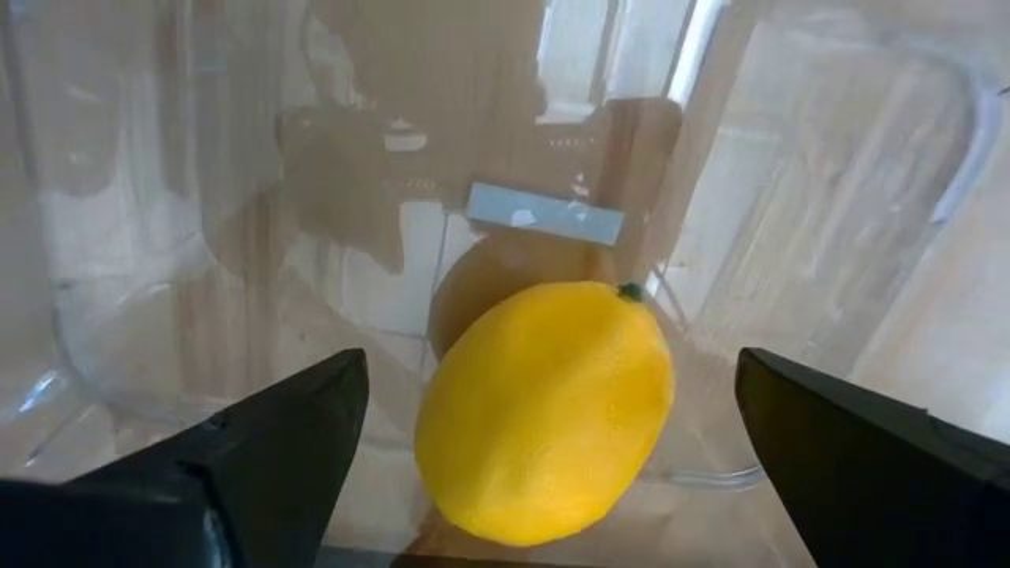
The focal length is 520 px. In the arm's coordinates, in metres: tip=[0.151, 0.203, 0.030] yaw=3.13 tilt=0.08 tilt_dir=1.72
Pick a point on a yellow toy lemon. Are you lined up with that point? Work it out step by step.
Yellow toy lemon: at (543, 412)
Going straight down, the gripper lands at: (553, 373)
Error right in the picture ~ -0.003 m
Error up in the picture ~ -0.001 m
Picture right, in the arm's axes = (cos(yaw), sin(yaw)) = (cos(3.13), sin(3.13)) = (-1.000, 0.012)
Picture up, in the arm's axes = (-sin(yaw), cos(yaw)) = (-0.012, -1.000)
Move = error right * picture right + error up * picture up = -0.003 * (-1.000, 0.012) + (-0.001) * (-0.012, -1.000) = (0.003, 0.001) m
New position = tip + move = (0.151, 0.203) + (0.003, 0.001) = (0.154, 0.204) m
Distance to move = sqrt(0.003**2 + 0.001**2) = 0.003 m
Lined up (within 0.02 m)? 0.003 < 0.02, so yes
